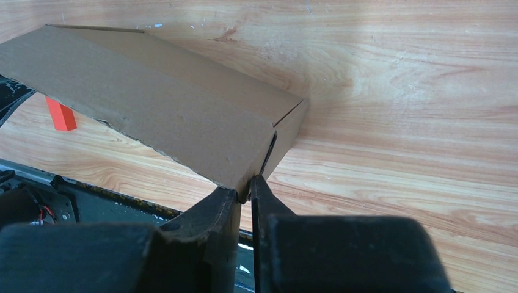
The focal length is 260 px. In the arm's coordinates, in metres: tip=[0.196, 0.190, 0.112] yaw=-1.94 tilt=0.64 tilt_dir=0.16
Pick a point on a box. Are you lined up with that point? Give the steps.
Box: pixel (153, 104)
Where the gripper would land if it went straight down: (289, 130)
Offset right in the picture ≈ -0.051 m
Offset up in the picture ≈ 0.040 m
Picture right, in the arm's axes = (cos(yaw), sin(yaw)) = (cos(-1.94), sin(-1.94)) = (-0.361, -0.933)
Picture up, in the arm's axes = (-sin(yaw), cos(yaw)) = (0.933, -0.361)
Move = offset right × picture right + offset up × picture up = -0.051 × (-0.361, -0.933) + 0.040 × (0.933, -0.361) = (0.056, 0.033) m
Target = tip + move = (0.196, 0.190) + (0.056, 0.033) = (0.252, 0.223) m
Distance to move = √(0.056² + 0.033²) = 0.065 m
Lined up (within 0.02 m)? 0.065 ≥ 0.02, so no
